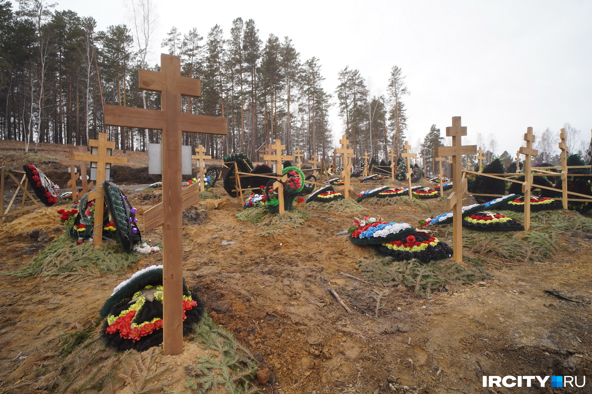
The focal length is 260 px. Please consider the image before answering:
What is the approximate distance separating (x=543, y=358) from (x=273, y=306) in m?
2.73

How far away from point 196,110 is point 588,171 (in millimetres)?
27926

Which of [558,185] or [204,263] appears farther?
[558,185]

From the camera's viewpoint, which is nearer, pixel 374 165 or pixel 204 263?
pixel 204 263

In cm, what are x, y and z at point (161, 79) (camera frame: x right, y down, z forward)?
(-116, -101, 221)

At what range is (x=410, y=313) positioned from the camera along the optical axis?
3.28 m

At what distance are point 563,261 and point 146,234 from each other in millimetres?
9537

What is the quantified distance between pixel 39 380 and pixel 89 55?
994 inches

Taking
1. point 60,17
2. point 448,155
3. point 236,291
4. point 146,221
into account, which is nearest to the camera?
point 146,221

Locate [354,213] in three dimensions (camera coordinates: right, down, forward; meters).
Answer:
(2.21, 0.64, 9.75)

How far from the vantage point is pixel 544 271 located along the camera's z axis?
14.6ft

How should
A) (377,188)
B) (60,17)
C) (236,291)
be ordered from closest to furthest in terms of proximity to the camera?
1. (236,291)
2. (377,188)
3. (60,17)

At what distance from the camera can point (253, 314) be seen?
312 centimetres

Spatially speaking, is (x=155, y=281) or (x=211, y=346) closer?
(x=211, y=346)

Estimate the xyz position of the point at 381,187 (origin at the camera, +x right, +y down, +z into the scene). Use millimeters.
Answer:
(4323, -477, 12914)

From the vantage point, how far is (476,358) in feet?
7.83

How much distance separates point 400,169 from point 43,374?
78.9 ft

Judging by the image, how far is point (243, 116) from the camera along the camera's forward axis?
882 inches

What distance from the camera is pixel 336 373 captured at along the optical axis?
2359 mm

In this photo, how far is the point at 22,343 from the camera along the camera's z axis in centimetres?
269

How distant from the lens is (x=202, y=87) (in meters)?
21.5

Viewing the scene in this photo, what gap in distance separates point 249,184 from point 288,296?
9335 mm

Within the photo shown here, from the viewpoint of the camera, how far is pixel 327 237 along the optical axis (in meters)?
6.87
